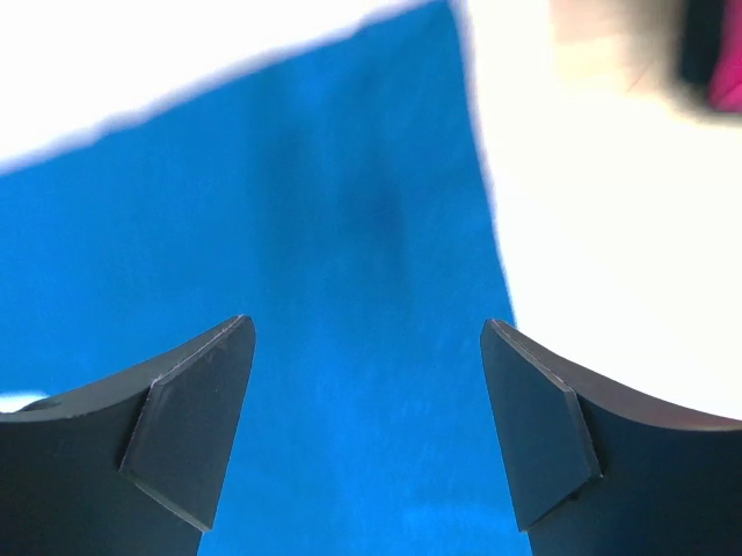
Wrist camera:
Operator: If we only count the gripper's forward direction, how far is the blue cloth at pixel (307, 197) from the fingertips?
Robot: Around 103 millimeters
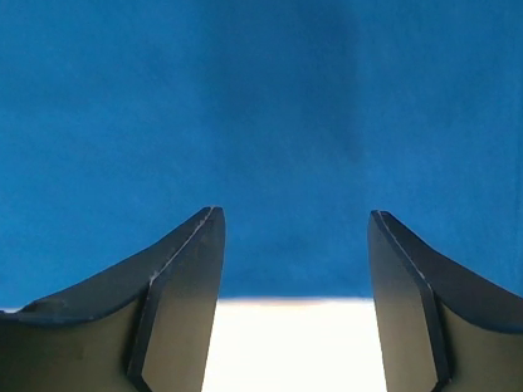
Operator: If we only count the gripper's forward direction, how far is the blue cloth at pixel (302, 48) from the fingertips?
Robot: Around 64 millimeters
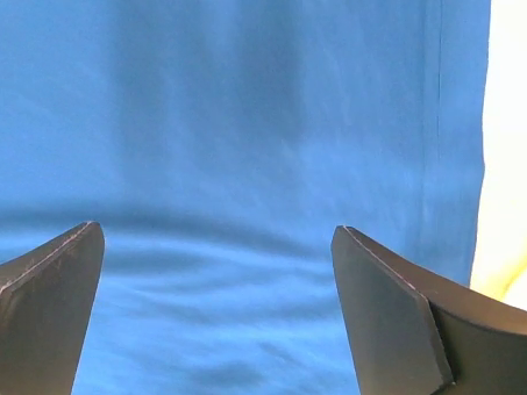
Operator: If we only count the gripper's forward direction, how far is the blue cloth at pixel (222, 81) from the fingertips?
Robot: Around 85 millimeters
